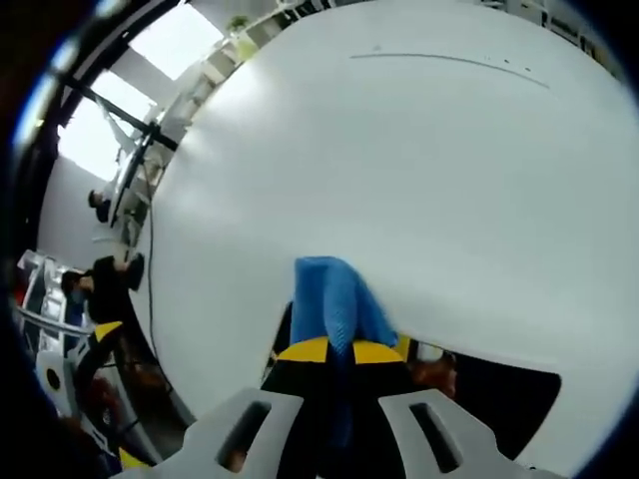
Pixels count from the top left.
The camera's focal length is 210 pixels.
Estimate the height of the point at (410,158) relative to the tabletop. 0.0 in
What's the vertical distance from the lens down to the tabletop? 5.6 in
